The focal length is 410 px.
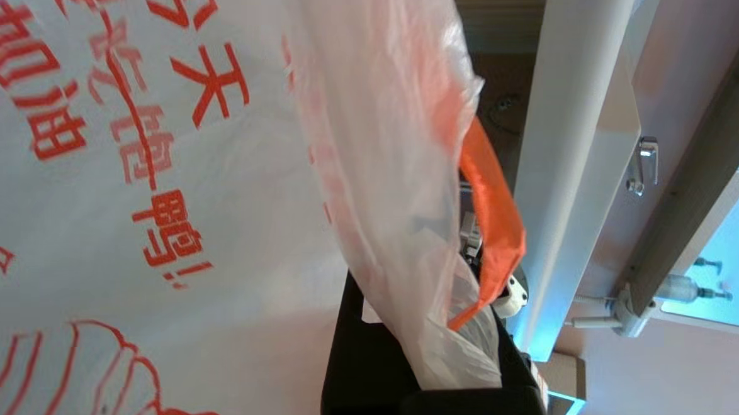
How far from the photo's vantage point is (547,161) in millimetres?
481

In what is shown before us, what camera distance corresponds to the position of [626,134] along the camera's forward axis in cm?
45.8

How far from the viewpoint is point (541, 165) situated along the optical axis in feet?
1.60

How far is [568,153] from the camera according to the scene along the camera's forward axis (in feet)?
1.53

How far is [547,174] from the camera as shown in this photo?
492 millimetres

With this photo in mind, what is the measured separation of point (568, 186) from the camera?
499 mm
